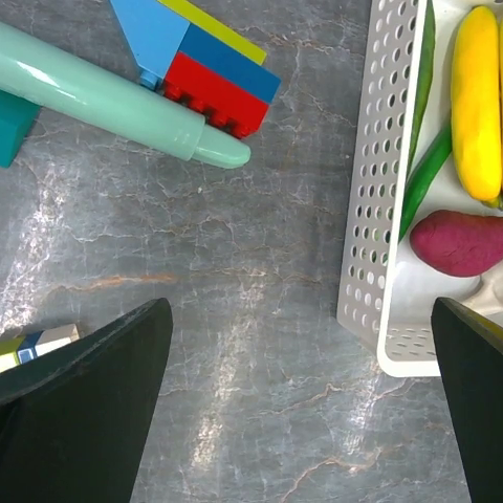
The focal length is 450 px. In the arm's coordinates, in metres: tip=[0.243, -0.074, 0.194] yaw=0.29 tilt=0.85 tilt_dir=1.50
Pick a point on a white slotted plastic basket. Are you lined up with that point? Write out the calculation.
White slotted plastic basket: at (375, 311)
Going straight down, the gripper lands at: (206, 255)
Gap right in the image: about 0.096 m
Gap up in the image: about -0.035 m
Image right, in the arm's axes = (cos(yaw), sin(yaw)) = (cos(0.29), sin(0.29)) = (0.958, 0.286)
Image up, in the arm's axes = (-sin(yaw), cos(yaw)) = (-0.286, 0.958)
Move = gap right * image right + gap up * image up = 0.096 * (0.958, 0.286) + (-0.035) * (-0.286, 0.958) = (0.102, -0.006) m
Goal = tip + move = (0.243, -0.074) + (0.102, -0.006) = (0.345, -0.080) m
Length of the move = sqrt(0.102^2 + (-0.006)^2) = 0.102 m
Lined up (within 0.02 m)? 0.102 >= 0.02, so no
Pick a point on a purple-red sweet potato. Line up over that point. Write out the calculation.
Purple-red sweet potato: at (461, 243)
Going straight down, the gripper lands at: (206, 255)
Gap right in the image: about 0.178 m
Gap up in the image: about 0.005 m
Image right, in the arm's axes = (cos(yaw), sin(yaw)) = (cos(0.29), sin(0.29)) = (0.958, 0.286)
Image up, in the arm's axes = (-sin(yaw), cos(yaw)) = (-0.286, 0.958)
Move = gap right * image right + gap up * image up = 0.178 * (0.958, 0.286) + 0.005 * (-0.286, 0.958) = (0.169, 0.056) m
Goal = tip + move = (0.243, -0.074) + (0.169, 0.056) = (0.412, -0.018) m
Length of the move = sqrt(0.169^2 + 0.056^2) = 0.178 m
Lined up already (within 0.02 m)? 0.178 >= 0.02, so no
